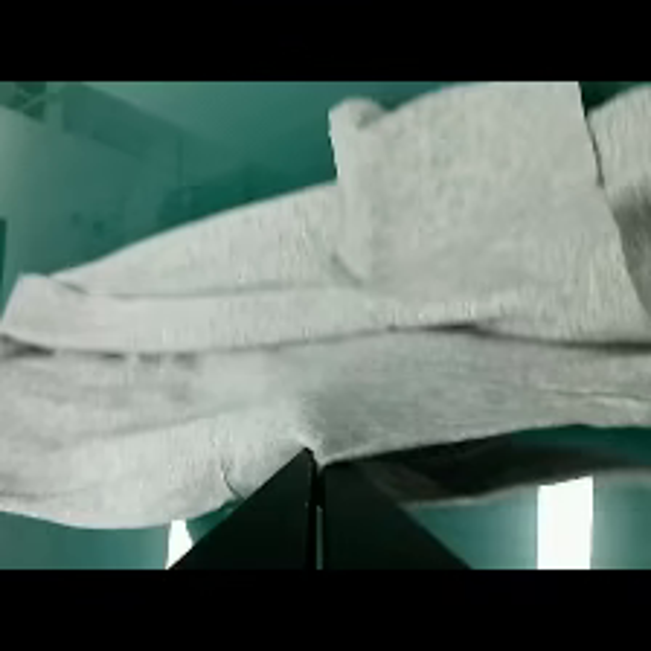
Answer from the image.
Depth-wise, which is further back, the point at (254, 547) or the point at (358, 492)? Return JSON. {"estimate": "point at (358, 492)"}
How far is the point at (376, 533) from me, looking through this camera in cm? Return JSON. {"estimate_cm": 11.6}
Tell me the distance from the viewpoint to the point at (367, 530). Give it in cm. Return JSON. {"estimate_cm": 11.7}
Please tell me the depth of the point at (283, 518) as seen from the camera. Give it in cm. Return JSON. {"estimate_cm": 12.2}
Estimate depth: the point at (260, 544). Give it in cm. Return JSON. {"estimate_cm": 11.2}
